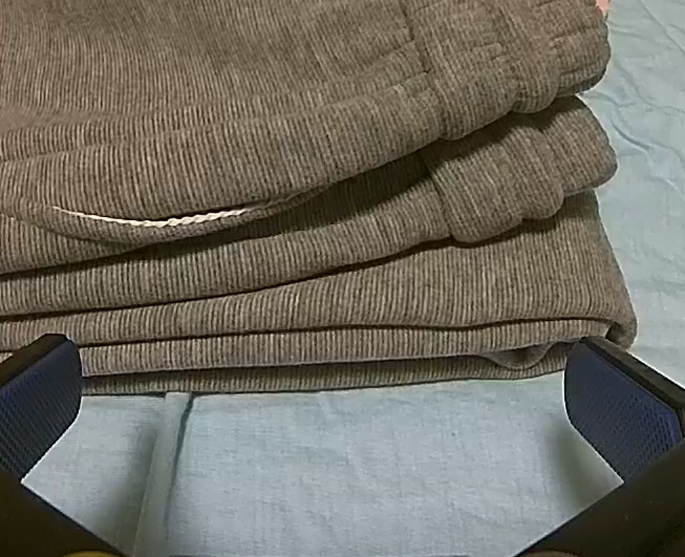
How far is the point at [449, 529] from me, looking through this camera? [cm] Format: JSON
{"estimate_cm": 17.7}
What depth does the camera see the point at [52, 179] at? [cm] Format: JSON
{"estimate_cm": 17.0}
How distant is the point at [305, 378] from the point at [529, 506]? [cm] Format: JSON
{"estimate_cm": 6.4}
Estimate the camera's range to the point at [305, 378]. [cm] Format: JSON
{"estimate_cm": 19.9}
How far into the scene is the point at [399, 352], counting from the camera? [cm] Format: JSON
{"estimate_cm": 18.9}
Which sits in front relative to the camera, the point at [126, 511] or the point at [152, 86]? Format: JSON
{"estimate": "point at [126, 511]"}
